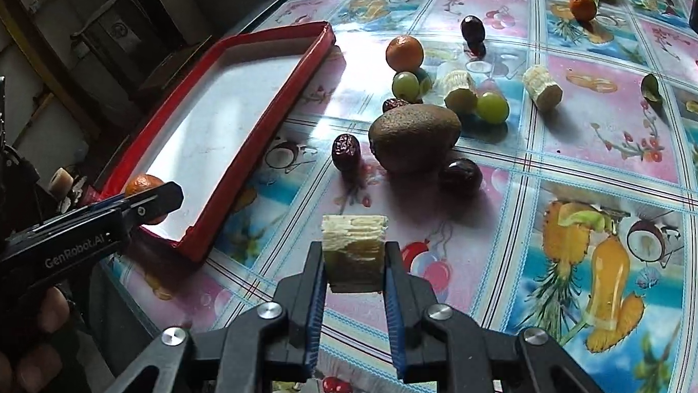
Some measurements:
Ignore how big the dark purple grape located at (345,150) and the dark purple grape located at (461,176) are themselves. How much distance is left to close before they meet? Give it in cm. 6
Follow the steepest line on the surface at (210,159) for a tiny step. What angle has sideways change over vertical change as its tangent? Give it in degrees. 88
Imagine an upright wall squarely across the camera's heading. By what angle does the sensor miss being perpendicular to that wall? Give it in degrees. 37
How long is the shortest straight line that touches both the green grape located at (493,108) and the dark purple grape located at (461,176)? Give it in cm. 5
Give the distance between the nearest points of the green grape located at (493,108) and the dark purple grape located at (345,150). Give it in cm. 9
